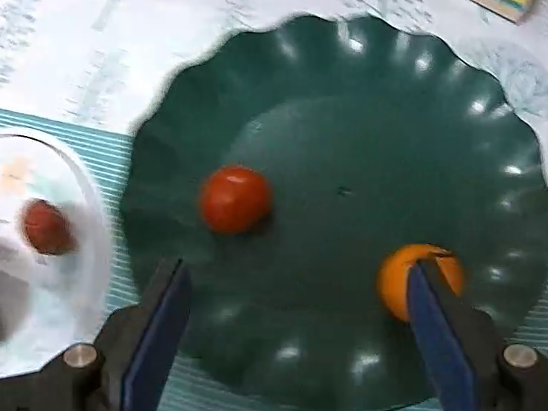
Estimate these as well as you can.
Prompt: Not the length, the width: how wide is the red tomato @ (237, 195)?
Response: ~3.7 cm

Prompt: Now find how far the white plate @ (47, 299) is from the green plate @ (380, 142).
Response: ~21.6 cm

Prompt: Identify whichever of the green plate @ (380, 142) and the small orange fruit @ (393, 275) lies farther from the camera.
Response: The green plate

